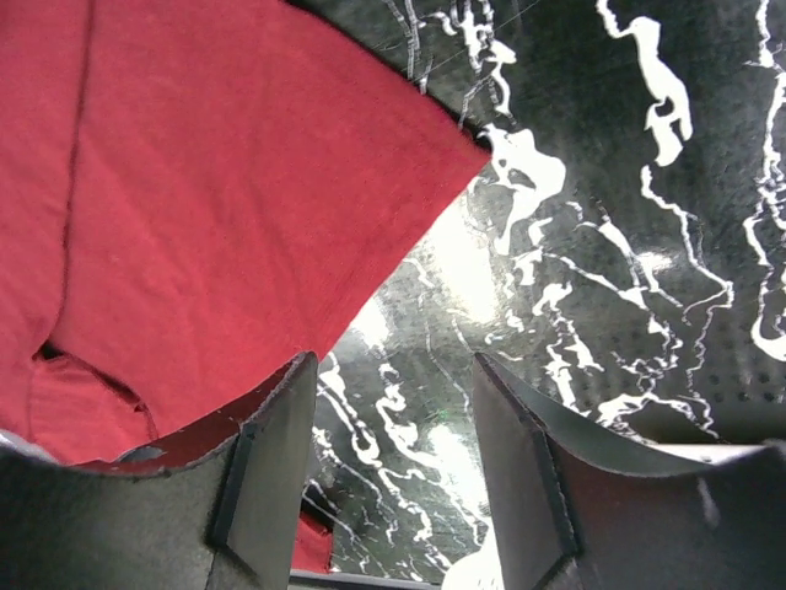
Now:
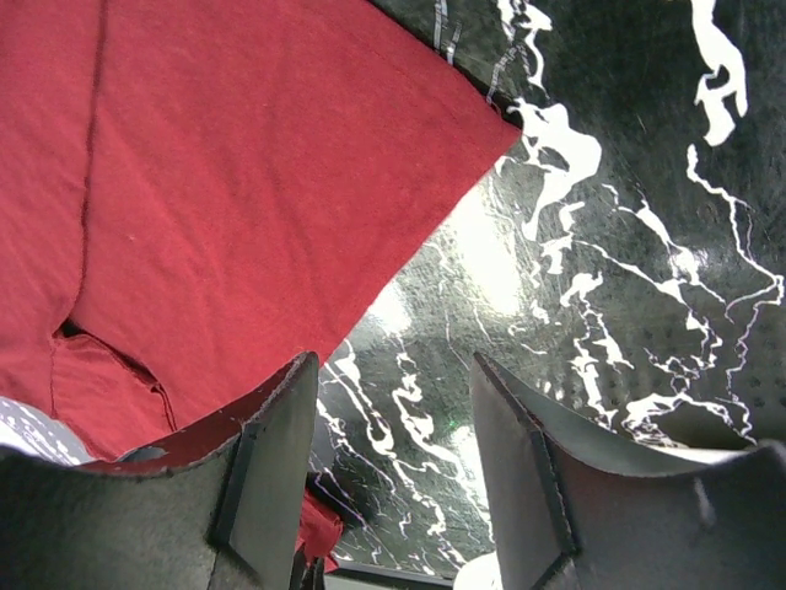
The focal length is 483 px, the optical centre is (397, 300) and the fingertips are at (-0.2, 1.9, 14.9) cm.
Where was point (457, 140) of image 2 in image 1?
[433, 163]
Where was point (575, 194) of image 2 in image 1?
[543, 211]
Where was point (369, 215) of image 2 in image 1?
[350, 233]
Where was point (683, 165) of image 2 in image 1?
[638, 184]
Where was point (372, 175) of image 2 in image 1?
[353, 195]
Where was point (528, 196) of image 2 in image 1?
[500, 213]
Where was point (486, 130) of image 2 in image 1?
[459, 154]
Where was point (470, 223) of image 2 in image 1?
[447, 238]
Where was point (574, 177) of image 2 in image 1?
[541, 195]
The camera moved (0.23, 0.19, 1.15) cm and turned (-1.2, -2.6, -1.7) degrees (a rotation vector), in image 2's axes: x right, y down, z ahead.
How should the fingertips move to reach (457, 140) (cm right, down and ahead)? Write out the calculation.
Same point in image 1: (433, 163)
Lens distortion: small
Without the rotation = (433, 163) rotated by (1.2, 2.6, 1.7) degrees = (460, 153)
Parallax in y = 153 - 140 = 13 px
Pixels from centre = 153 - 300 = -147 px
Depth = (focal length · move down - pixels from centre · move ahead) / parallax = (483 · 0.19 - (-147) · 1.15) / 13 = (91.77 - (-169.05)) / 13 = 260.82 / 13 = 20.1 cm
Right of the camera = (x - centre x) · depth / focal length = (457 - 397) · 20.1 / 483 = 2.5 cm
Down from the camera = (y - centre y) · depth / focal length = (140 - 300) · 20.1 / 483 = -6.7 cm
From the fingertips = (right, down, depth) - fingertips = (2.5, -6.7, 20.1) - (-0.2, 1.9, 14.9) = (2.7, -8.6, 5.2) cm
Would the fingertips close on that exact spot? no
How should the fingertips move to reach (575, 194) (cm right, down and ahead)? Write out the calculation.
Same point in image 1: (543, 211)
Lens distortion: small
Without the rotation = (543, 211) rotated by (1.2, 2.6, 1.7) degrees = (571, 204)
Parallax in y = 204 - 194 = 10 px
Pixels from centre = 204 - 300 = -96 px
Depth = (focal length · move down - pixels from centre · move ahead) / parallax = (483 · 0.19 - (-96) · 1.15) / 10 = (91.77 - (-110.4)) / 10 = 202.17 / 10 = 20.2 cm
Right of the camera = (x - centre x) · depth / focal length = (575 - 397) · 20.2 / 483 = 7.4 cm
Down from the camera = (y - centre y) · depth / focal length = (194 - 300) · 20.2 / 483 = -4.4 cm
From the fingertips = (right, down, depth) - fingertips = (7.4, -4.4, 20.2) - (-0.2, 1.9, 14.9) = (7.6, -6.3, 5.3) cm
Would the fingertips close on that exact spot? no
